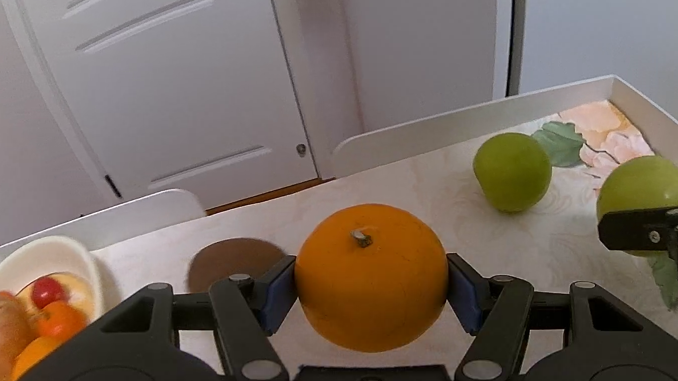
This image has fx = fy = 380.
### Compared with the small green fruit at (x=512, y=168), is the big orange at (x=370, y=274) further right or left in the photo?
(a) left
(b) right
(a) left

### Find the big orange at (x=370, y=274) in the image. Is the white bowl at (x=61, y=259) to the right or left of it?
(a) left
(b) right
(a) left

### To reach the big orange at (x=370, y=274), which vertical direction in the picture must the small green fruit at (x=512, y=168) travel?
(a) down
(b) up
(a) down

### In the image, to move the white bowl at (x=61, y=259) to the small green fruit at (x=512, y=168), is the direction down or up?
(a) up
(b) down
(a) up

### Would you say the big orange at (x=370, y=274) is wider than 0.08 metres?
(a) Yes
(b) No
(b) No

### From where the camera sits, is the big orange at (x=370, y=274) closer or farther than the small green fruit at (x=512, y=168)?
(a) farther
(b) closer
(b) closer

